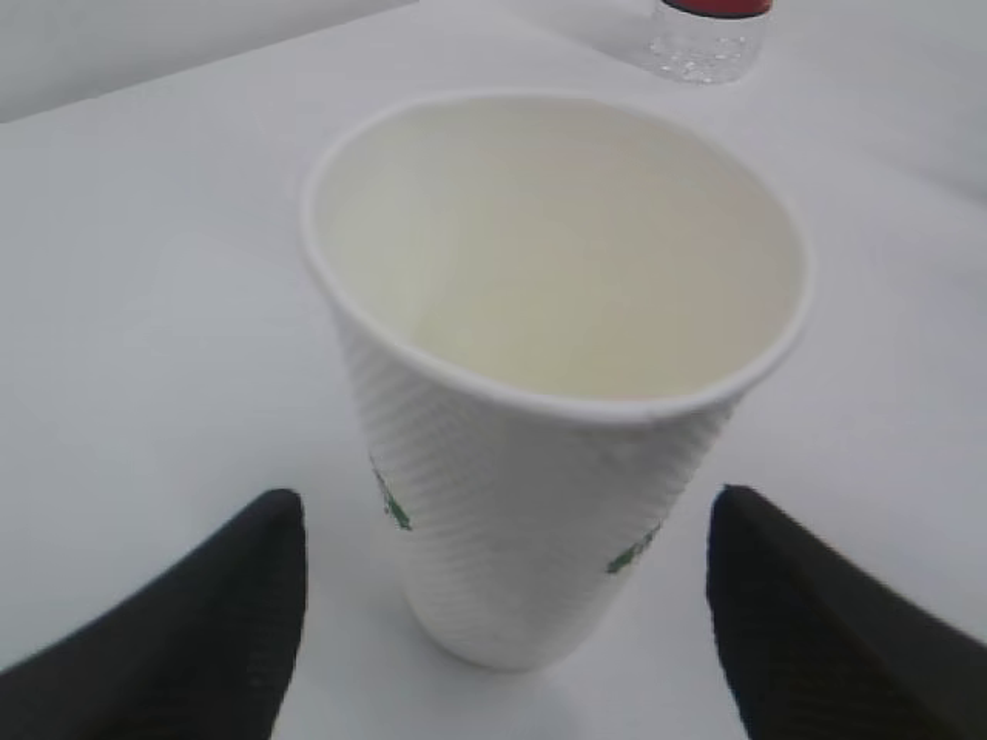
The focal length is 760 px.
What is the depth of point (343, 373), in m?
0.258
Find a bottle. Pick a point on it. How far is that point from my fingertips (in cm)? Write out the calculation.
Where the fingertips would meet: pixel (507, 545), depth ≈ 12.0 cm
Bottle: pixel (707, 42), depth ≈ 41.1 cm
Ahead = object depth - fingertip depth = 41.1 - 12.0 = 29.1 cm
Right of the fingertips ≈ 11.2 cm
Down from the fingertips ≈ -19.5 cm
Straight-line distance = sqrt(ahead^2 + right^2 + down^2) = sqrt(29.1^2 + 11.2^2 + (-19.5)^2) = 36.8 cm
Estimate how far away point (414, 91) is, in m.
0.411
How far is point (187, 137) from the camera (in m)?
0.367
